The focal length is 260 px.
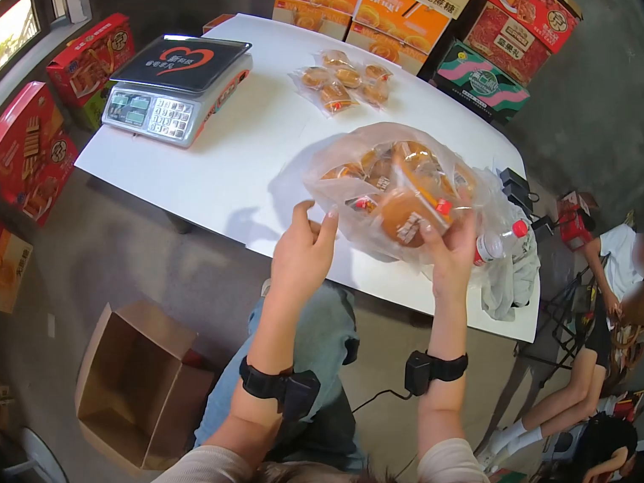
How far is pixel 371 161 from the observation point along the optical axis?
43.3 cm

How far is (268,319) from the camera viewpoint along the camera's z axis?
0.922 feet

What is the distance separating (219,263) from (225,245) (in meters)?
0.074

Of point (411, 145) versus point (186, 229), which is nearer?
point (411, 145)

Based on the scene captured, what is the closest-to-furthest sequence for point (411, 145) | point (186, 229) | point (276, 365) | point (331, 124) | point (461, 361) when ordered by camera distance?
point (276, 365)
point (461, 361)
point (411, 145)
point (331, 124)
point (186, 229)

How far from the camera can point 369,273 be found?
52.0 cm

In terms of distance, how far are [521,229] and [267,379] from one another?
19.23 inches

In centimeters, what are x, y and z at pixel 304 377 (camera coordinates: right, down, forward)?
(-1.9, 15.7, 27.0)

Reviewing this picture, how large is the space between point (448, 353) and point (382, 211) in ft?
0.708

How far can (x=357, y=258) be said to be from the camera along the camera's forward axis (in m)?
0.519

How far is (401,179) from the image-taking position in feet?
0.943

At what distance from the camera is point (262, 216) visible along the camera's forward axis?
50.2 centimetres

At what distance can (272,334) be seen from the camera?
27.5 centimetres

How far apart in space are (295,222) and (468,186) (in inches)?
13.21

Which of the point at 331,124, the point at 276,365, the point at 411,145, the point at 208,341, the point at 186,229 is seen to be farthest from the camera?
the point at 186,229

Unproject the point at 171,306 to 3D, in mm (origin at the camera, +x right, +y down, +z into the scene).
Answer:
(-519, 230, 776)

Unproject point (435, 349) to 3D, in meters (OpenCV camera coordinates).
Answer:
(0.157, 0.151, 0.312)

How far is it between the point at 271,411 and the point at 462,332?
26.6 centimetres

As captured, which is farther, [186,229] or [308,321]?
[186,229]

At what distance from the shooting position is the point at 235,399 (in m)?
0.274

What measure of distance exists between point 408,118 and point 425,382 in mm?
711

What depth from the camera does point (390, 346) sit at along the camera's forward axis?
0.829m

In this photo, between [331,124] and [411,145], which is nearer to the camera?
[411,145]
